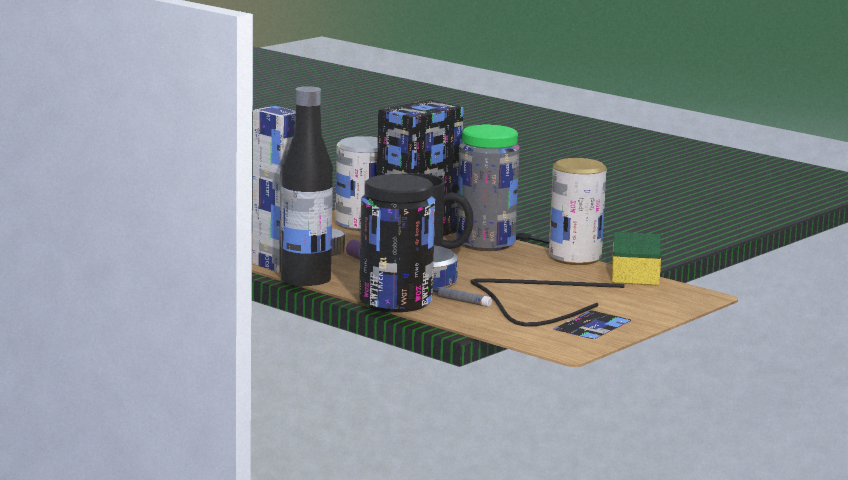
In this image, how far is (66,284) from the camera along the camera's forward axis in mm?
2173

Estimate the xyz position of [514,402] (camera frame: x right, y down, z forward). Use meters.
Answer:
(0.206, 0.370, 4.776)

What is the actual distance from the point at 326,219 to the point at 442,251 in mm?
148

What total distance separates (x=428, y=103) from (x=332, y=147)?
48.4 cm

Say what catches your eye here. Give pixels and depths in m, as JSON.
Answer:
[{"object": "jar", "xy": [397, 243], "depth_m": 2.367}, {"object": "can", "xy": [577, 211], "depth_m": 2.569}]

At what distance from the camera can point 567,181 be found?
8.408 ft

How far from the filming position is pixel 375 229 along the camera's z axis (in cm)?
237.1

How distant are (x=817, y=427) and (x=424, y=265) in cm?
248.2

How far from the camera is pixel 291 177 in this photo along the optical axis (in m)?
2.45

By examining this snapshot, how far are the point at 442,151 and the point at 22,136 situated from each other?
657 mm

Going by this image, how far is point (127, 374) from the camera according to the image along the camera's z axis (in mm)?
2136

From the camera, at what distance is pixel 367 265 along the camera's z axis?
239.1 cm

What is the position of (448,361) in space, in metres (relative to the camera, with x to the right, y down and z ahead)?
(0.027, 0.134, 2.322)

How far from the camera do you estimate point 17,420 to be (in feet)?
7.47

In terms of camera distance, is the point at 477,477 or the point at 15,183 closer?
the point at 15,183

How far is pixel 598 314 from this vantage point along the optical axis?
2.41m

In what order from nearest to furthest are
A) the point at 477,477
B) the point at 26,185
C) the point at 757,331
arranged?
the point at 26,185, the point at 477,477, the point at 757,331

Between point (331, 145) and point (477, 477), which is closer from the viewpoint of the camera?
point (331, 145)
